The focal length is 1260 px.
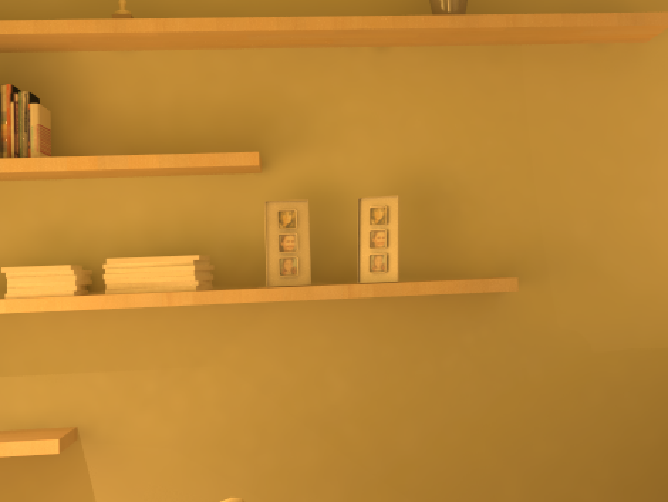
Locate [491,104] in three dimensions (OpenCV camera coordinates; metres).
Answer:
(0.51, -0.48, 4.07)

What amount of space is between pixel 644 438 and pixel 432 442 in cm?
69

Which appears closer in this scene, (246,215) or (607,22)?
(607,22)

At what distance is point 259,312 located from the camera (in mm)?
4032

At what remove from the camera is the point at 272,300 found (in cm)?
373

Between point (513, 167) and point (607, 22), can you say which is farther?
point (513, 167)

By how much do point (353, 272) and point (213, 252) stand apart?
1.45 feet

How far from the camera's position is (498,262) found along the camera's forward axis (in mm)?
4055

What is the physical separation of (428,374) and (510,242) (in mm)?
499

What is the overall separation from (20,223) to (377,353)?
117 cm

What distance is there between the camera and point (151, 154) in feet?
13.2

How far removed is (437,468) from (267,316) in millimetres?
720

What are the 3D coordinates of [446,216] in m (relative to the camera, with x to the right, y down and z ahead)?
(0.36, -0.11, 4.05)

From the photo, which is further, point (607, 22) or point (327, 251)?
point (327, 251)

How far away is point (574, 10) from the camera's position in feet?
13.4

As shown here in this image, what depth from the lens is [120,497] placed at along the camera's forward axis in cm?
401

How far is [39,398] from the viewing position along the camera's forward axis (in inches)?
158

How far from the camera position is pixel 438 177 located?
160 inches

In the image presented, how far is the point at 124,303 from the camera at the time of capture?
12.2 feet

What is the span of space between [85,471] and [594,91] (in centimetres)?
200

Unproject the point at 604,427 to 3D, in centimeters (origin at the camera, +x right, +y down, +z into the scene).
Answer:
(88, 57, 406)
